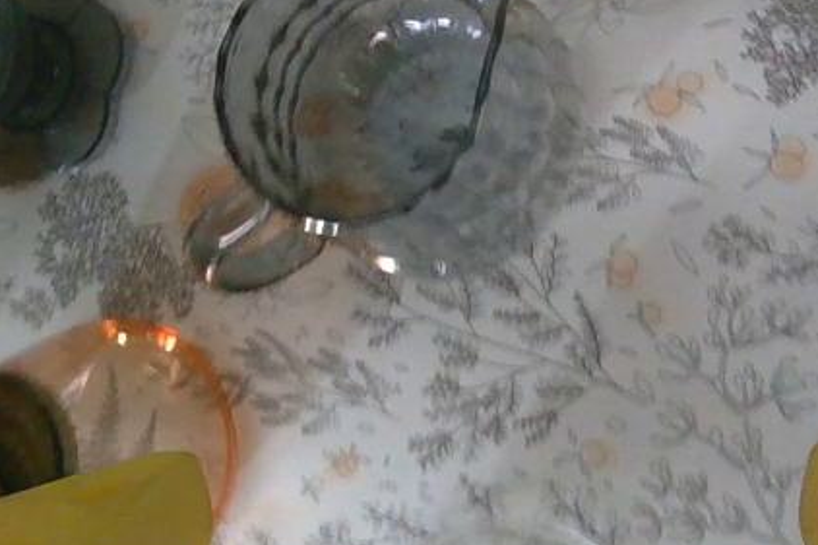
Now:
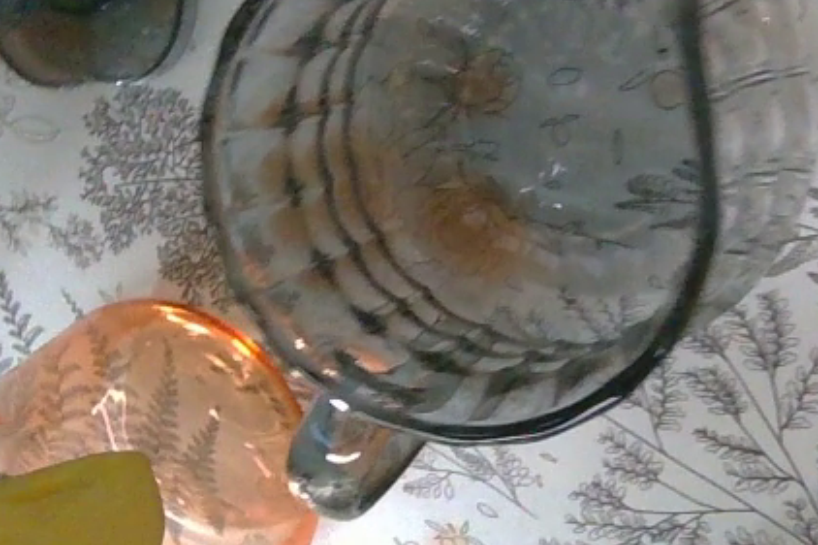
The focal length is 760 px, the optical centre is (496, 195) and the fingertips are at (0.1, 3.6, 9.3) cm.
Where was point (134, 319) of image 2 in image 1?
[84, 349]
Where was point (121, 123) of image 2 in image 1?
[66, 205]
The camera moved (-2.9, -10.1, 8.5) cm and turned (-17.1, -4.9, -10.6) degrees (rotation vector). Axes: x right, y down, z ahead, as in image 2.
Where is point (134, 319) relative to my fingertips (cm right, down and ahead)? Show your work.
In image 1: (84, 349)
Lens distortion: small
With the camera's turn undone = (84, 349) rotated by (17.1, 4.9, 10.6) degrees = (165, 50)
Shift in y = 50 − 319 = -269 px
Pixels from centre = 50 − 195 = -145 px
Depth = (focal length × move down − pixels from centre × move ahead) / shift = (760 × (-10.1) − (-145) × 8.5) / (-269) = (-7676 − (-1232.5)) / (-269) = -6443.5 / (-269) = 24.0 cm
Right of the camera = (x − centre x) × depth / focal length = (134 − 496) × 24.0 / 760 = -11.4 cm
Down from the camera = (y − centre y) × depth / focal length = (319 − 195) × 24.0 / 760 = 3.9 cm
Offset = (right, down, depth) − fingertips = (-11.4, 3.9, 24.0) − (0.1, 3.6, 9.3) = (-11.5, 0.3, 14.7) cm
Between the fingers? no
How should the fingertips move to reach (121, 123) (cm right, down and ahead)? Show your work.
In image 1: (66, 205)
Lens distortion: small
With the camera's turn undone = (66, 205) rotated by (17.1, 4.9, 10.6) degrees = (153, -98)
Shift in y = -98 − 123 = -221 px
Pixels from centre = -98 − 195 = -293 px
Depth = (focal length × move down − pixels from centre × move ahead) / shift = (760 × (-10.1) − (-293) × 8.5) / (-221) = (-7676 − (-2490.5)) / (-221) = -5185.5 / (-221) = 23.5 cm
Right of the camera = (x − centre x) × depth / focal length = (121 − 496) × 23.5 / 760 = -11.6 cm
Down from the camera = (y − centre y) × depth / focal length = (123 − 195) × 23.5 / 760 = -2.2 cm
Offset = (right, down, depth) − fingertips = (-11.6, -2.2, 23.5) − (0.1, 3.6, 9.3) = (-11.7, -5.8, 14.2) cm
Between the fingers? no
